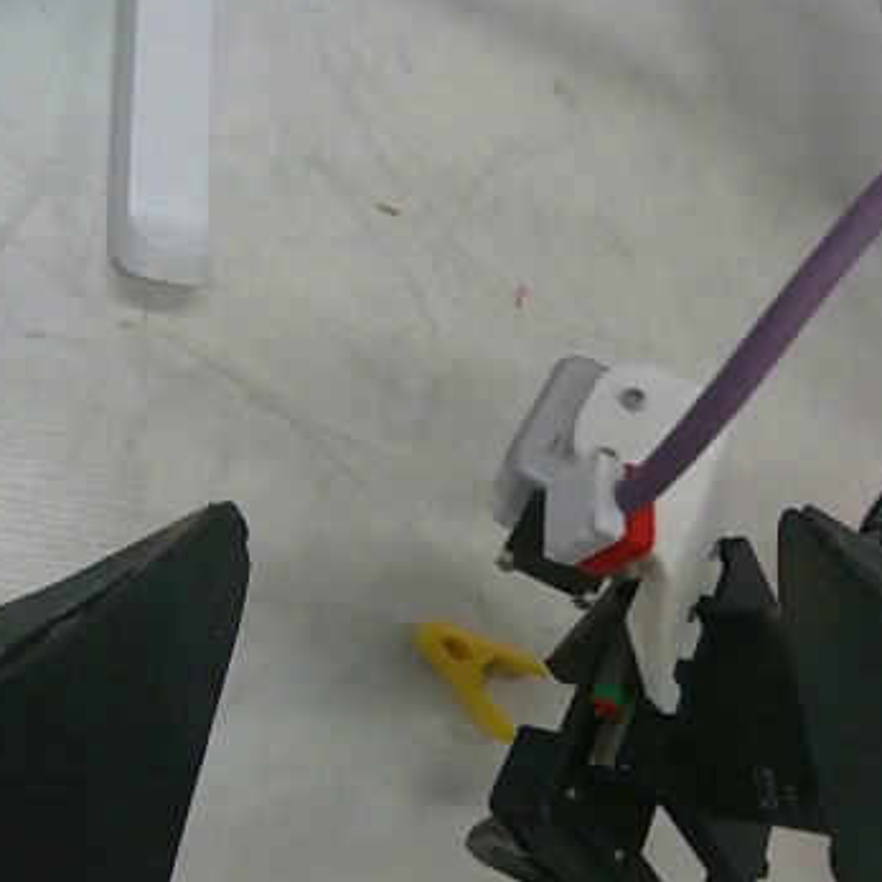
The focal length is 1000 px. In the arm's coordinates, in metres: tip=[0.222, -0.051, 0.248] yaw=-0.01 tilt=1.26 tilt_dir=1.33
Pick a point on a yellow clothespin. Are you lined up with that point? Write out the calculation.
Yellow clothespin: at (456, 651)
Going straight down, the gripper lands at: (138, 627)
Offset right in the image ≈ 0.121 m
Offset up in the image ≈ -0.003 m
Image right, in the arm's axes = (cos(yaw), sin(yaw)) = (cos(-0.01), sin(-0.01)) = (1.000, -0.010)
Image up, in the arm's axes = (-sin(yaw), cos(yaw)) = (0.010, 1.000)
Move = offset right · image right + offset up · image up = 0.121 · (1.000, -0.010) + (-0.003) · (0.010, 1.000) = (0.121, -0.004) m
Goal = tip + move = (0.222, -0.051) + (0.121, -0.004) = (0.343, -0.055) m
Distance to move = √(0.121² + (-0.004)²) = 0.121 m
Lined up (within 0.02 m)? 0.121 ≥ 0.02, so no
